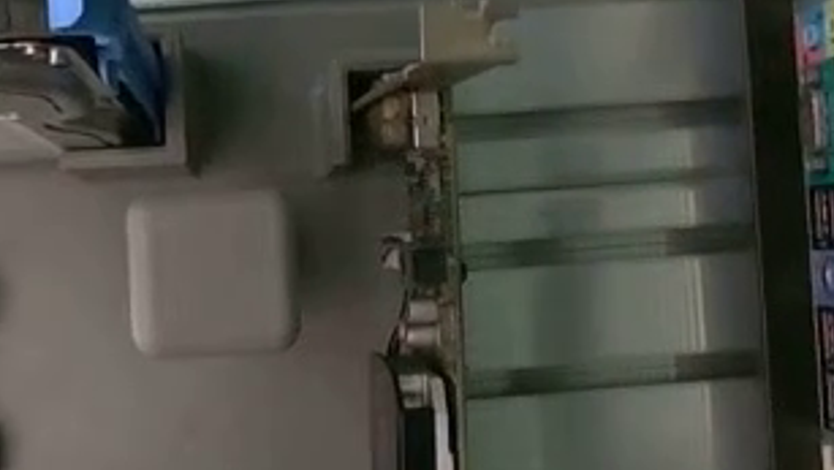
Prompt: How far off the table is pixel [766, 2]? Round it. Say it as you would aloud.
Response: Two centimetres

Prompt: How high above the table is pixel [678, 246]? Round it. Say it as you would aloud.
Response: Zero centimetres

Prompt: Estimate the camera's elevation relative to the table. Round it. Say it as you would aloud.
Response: Thirty-three centimetres

